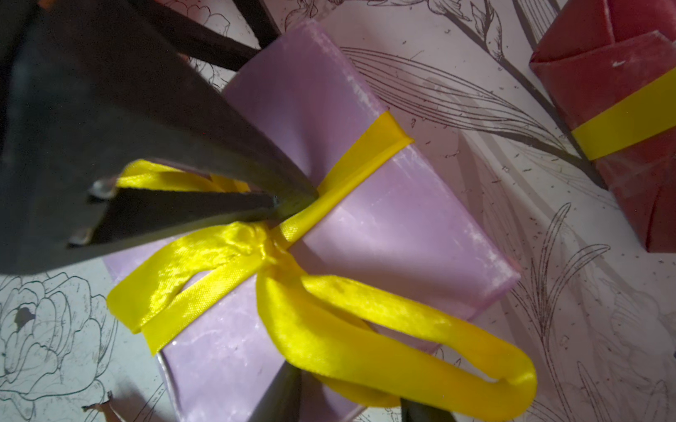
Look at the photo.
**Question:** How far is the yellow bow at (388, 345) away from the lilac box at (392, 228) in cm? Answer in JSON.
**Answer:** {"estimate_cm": 4.0}

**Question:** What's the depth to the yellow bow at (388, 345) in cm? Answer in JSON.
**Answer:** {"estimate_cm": 7.5}

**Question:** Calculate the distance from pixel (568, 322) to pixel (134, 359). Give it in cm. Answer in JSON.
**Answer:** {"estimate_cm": 27.1}

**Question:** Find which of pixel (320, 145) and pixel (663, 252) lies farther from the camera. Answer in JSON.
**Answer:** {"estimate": "pixel (663, 252)"}

